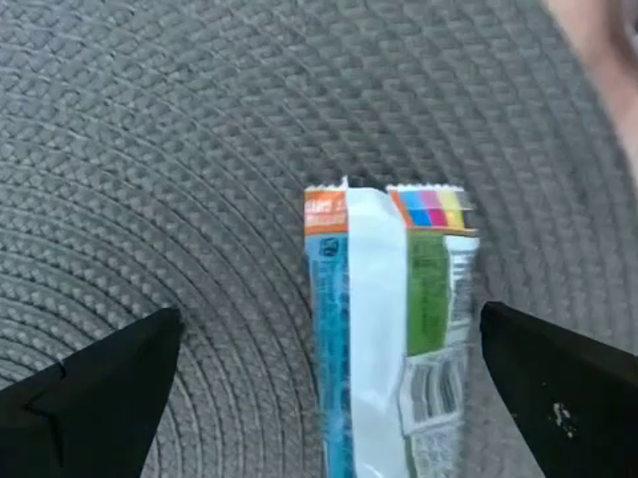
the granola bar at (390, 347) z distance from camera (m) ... 0.101
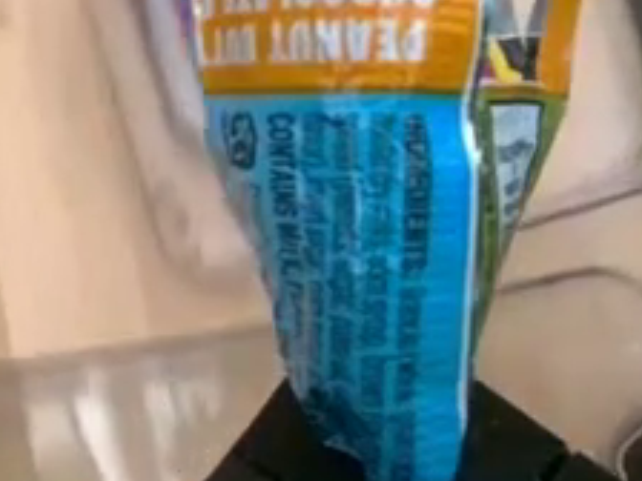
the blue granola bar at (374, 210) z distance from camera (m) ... 0.070
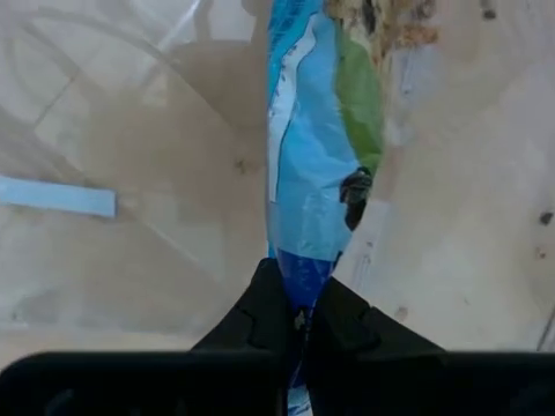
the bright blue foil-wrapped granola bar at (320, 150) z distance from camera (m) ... 0.073
